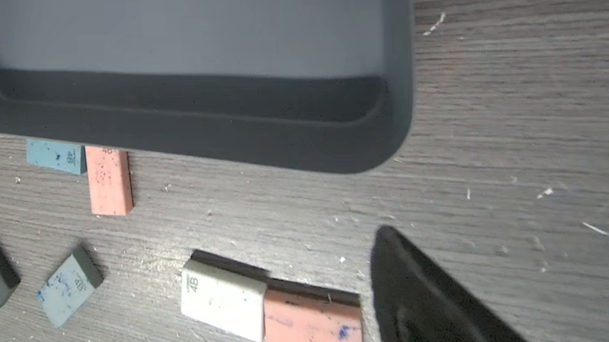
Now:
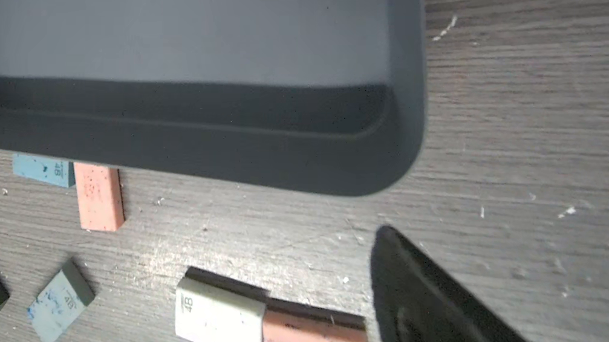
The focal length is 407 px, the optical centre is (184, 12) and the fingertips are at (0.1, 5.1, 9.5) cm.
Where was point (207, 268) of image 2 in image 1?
[212, 251]
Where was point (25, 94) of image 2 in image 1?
[39, 86]
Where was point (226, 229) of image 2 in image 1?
[230, 214]
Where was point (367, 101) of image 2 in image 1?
[363, 92]
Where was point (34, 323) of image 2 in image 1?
[44, 306]
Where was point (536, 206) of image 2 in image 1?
[517, 188]
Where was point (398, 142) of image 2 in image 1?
[390, 129]
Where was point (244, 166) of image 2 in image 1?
[248, 150]
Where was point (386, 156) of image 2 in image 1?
[378, 141]
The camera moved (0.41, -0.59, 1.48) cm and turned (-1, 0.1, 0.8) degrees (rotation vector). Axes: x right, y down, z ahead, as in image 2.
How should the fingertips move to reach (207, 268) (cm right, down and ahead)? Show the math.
In image 1: (212, 251)
Lens distortion: small
With the camera's turn undone = (212, 251) rotated by (1, -0.1, -0.8) degrees = (214, 241)
Parallax in y = 241 - 268 = -27 px
Pixels from centre = 241 - 12 = 229 px
Depth = (focal length * move down - pixels from centre * move ahead) / parallax = (407 * (-0.59) - 229 * 1.48) / (-27) = (-240.13 - 338.92) / (-27) = -579.05 / (-27) = 21.4 cm
Right of the camera ~ 1.2 cm
Down from the camera ~ 12.6 cm
From the fingertips = (right, down, depth) - fingertips = (1.2, 12.6, 21.4) - (0.1, 5.1, 9.5) = (1.1, 7.5, 11.9) cm
Between the fingers? no
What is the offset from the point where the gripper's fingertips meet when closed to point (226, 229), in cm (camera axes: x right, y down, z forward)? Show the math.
In image 1: (230, 214)
Lens distortion: small
With the camera's turn undone = (230, 214) rotated by (1, -0.1, -0.8) degrees = (232, 205)
Parallax in y = 205 - 229 = -24 px
Pixels from centre = 205 - 12 = 193 px
Depth = (focal length * move down - pixels from centre * move ahead) / parallax = (407 * (-0.59) - 193 * 1.48) / (-24) = (-240.13 - 285.64) / (-24) = -525.77 / (-24) = 21.9 cm
Right of the camera ~ 2.2 cm
Down from the camera ~ 10.9 cm
From the fingertips = (right, down, depth) - fingertips = (2.2, 10.9, 21.9) - (0.1, 5.1, 9.5) = (2.1, 5.8, 12.4) cm
Between the fingers? no
